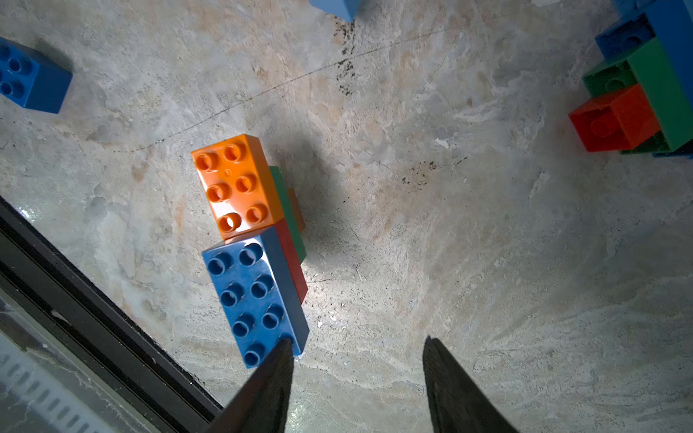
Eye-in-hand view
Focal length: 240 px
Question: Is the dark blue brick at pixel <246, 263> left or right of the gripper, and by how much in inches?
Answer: left by 2.0

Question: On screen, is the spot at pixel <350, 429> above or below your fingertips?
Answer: below

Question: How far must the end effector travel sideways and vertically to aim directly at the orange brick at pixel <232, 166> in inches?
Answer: left by 2.6; up by 2.0

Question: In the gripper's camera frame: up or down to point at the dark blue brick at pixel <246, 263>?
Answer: up

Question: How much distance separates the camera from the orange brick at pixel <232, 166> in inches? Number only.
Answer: 5.1

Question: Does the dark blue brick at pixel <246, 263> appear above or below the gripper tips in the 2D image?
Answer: above

